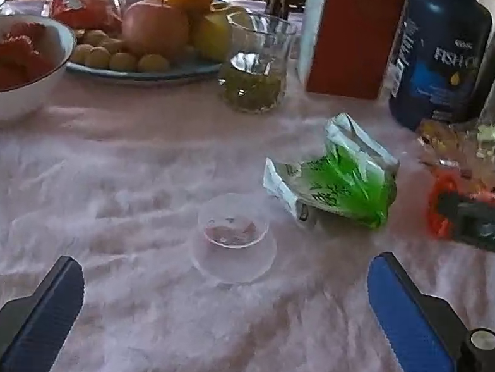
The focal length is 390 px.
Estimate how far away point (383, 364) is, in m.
0.19
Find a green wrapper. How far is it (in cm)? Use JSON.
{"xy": [336, 184], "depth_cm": 29.1}
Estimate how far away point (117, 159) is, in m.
0.30
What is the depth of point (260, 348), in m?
0.19
